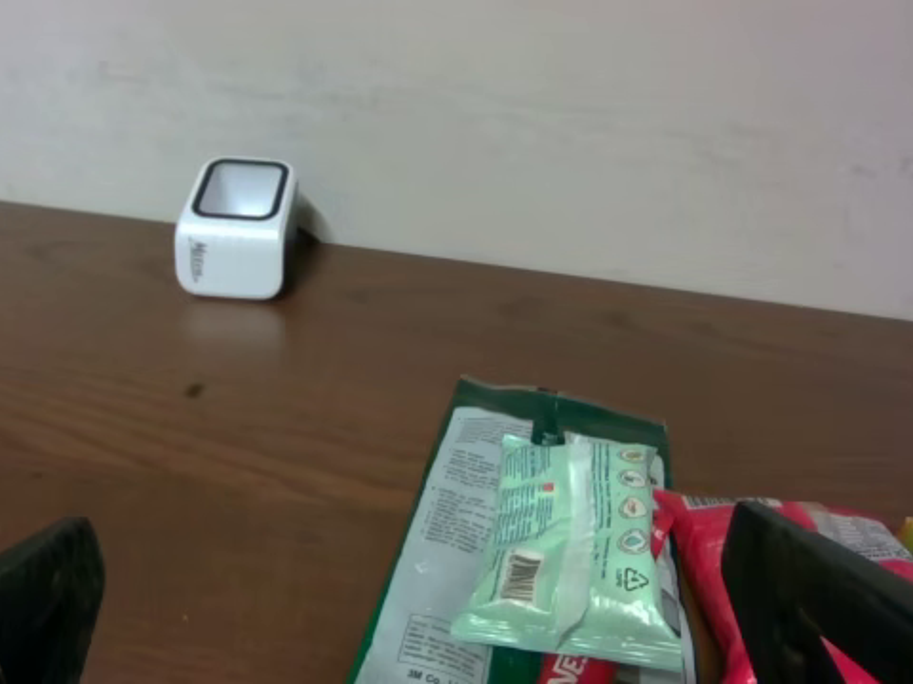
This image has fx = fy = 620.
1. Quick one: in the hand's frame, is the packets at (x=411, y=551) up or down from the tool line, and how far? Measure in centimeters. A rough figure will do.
It's 14cm down in the gripper's frame.
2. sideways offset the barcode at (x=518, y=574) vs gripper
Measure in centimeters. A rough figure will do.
About 5cm right.
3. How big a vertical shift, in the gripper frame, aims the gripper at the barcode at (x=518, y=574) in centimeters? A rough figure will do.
Offset is 13cm down.
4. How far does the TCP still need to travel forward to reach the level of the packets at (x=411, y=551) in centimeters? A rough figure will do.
15cm.
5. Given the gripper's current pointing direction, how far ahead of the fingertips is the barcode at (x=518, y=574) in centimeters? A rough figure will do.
12cm in the pointing direction.
